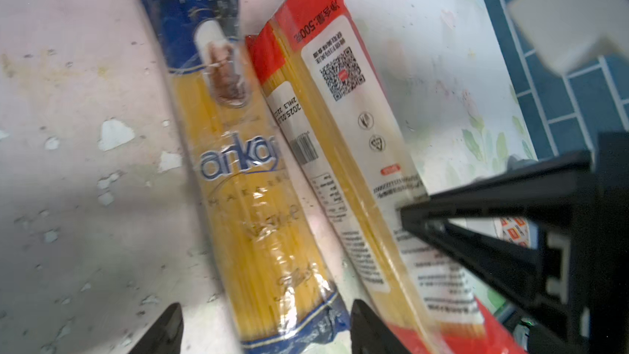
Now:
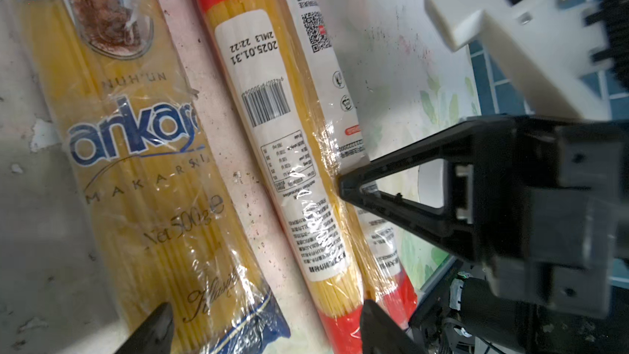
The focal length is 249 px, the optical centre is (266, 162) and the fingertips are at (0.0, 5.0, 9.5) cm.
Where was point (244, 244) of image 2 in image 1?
[314, 245]
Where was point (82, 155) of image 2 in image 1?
[208, 172]
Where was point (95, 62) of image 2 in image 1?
[220, 110]
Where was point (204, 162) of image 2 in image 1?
[285, 179]
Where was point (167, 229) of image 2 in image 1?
[263, 226]
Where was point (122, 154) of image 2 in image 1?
[234, 172]
